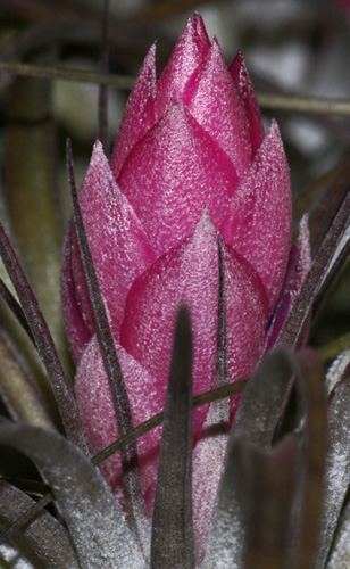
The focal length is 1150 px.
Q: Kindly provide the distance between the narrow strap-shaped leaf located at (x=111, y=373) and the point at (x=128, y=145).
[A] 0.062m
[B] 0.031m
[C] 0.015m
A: [B]
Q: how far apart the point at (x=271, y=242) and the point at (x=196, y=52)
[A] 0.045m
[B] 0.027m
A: [B]
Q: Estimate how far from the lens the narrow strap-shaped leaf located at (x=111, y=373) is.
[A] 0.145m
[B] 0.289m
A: [A]
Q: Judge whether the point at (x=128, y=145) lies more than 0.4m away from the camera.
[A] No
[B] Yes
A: [A]
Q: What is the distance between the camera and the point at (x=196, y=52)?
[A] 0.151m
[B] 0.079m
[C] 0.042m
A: [A]
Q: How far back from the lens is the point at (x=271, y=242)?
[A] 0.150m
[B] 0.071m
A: [A]
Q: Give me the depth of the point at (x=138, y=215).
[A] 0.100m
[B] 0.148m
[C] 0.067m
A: [B]
